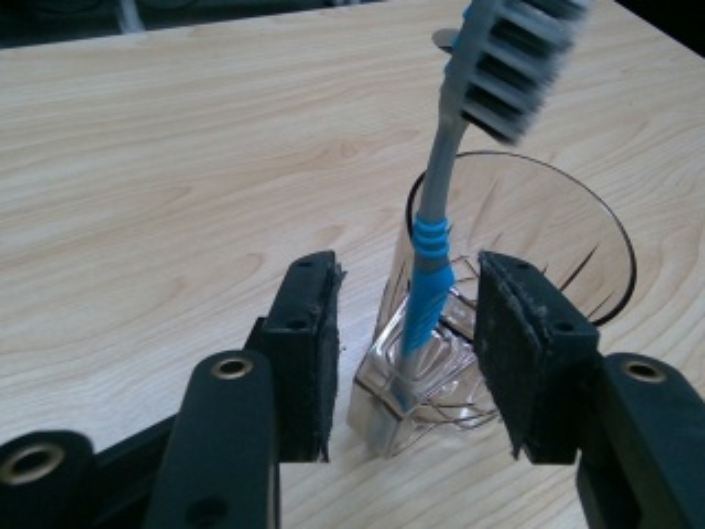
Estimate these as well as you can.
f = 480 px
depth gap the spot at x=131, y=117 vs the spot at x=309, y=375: 23.4 cm
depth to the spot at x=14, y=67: 32.6 cm
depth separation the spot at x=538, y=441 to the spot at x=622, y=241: 8.2 cm
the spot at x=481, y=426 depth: 21.6 cm
